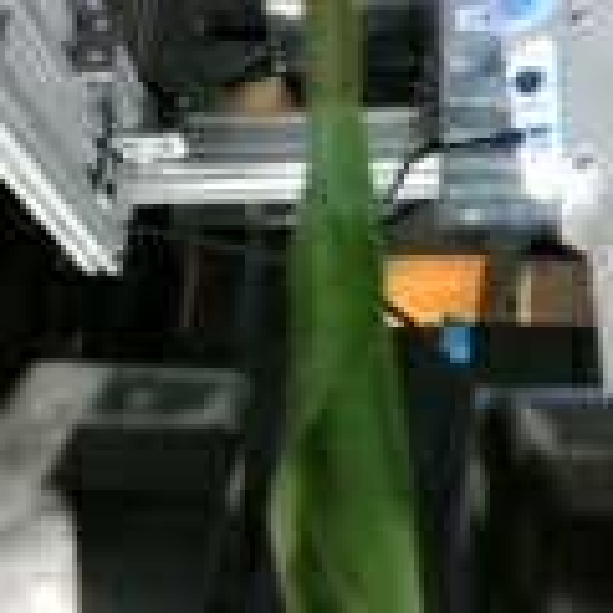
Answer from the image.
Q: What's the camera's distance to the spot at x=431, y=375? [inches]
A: ~45.3 in
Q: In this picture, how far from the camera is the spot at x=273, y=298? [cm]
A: ~209.0 cm
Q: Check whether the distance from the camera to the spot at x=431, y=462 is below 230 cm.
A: Yes
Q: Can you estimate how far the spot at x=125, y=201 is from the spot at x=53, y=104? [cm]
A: ~11.6 cm
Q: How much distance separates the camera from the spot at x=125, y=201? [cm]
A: ~56.6 cm
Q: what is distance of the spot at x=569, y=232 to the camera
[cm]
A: ~49.7 cm
